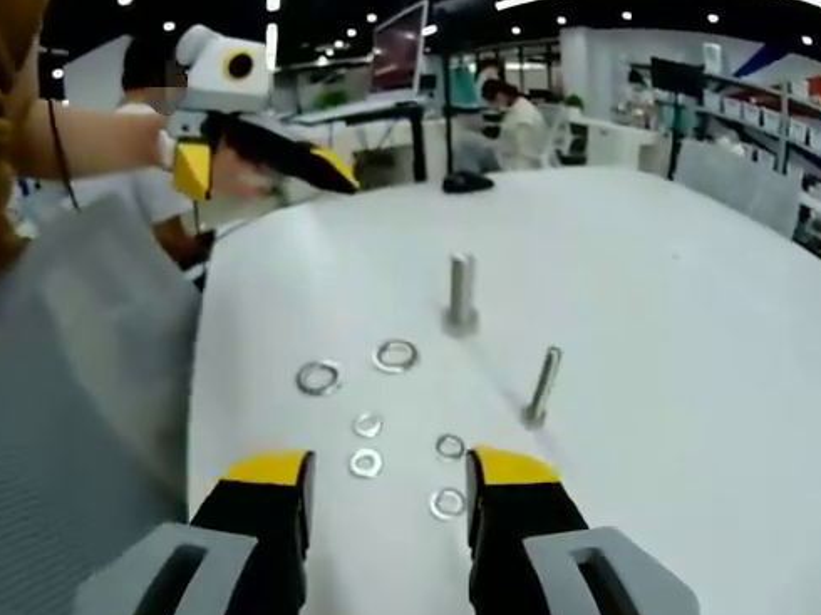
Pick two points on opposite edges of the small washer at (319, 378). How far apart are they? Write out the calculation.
Physical span ≈ 3.3 cm
Edges: (295, 378), (339, 378)
Apparent span = 339 - 295 = 44 px
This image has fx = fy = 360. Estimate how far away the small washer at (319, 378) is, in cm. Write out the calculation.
Distance = focal length × physical span / apparent span = 360 × 3.3 / 44 = 27.0 cm
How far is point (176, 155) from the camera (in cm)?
17.8
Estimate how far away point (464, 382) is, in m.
0.238
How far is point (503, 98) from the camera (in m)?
2.177
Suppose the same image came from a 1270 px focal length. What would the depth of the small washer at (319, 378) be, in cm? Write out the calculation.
Distance = focal length × physical span / apparent span = 1270 × 3.3 / 44 = 95.2 cm
